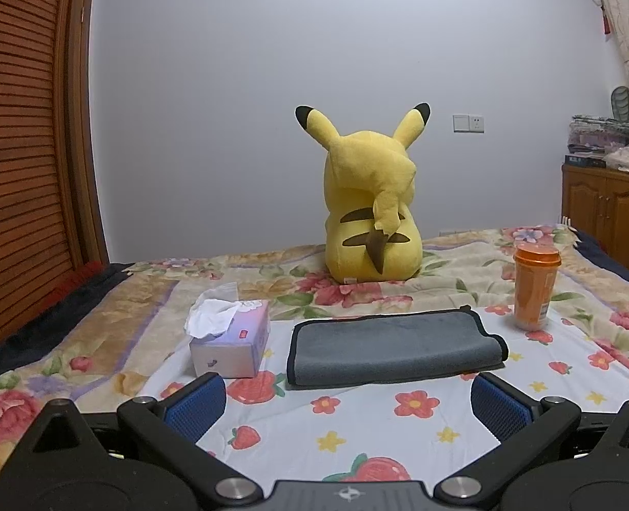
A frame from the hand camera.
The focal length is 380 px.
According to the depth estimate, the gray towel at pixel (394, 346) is 536 mm from the camera.
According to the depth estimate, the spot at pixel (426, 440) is 350 mm from the camera.
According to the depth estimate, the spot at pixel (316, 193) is 1860 mm from the camera.
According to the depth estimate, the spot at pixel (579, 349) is 470 mm from the camera.
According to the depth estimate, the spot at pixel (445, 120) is 1763 mm from the camera.
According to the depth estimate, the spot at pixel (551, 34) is 1581 mm from the camera.
